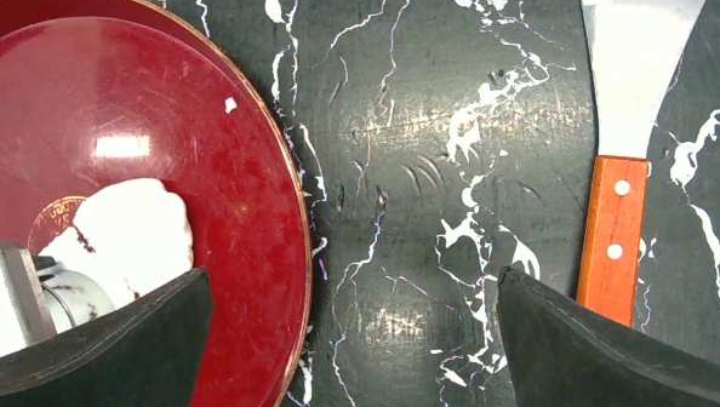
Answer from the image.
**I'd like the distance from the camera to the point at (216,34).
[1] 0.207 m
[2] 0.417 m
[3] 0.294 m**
[3] 0.294 m

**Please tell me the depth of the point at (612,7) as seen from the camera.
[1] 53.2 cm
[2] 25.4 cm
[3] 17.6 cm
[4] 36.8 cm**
[2] 25.4 cm

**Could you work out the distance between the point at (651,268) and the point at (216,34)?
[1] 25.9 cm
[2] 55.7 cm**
[1] 25.9 cm

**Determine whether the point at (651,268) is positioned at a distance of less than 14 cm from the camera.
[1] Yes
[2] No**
[2] No

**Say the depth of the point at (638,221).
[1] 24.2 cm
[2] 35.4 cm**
[1] 24.2 cm

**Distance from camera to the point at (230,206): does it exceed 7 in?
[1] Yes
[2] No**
[1] Yes

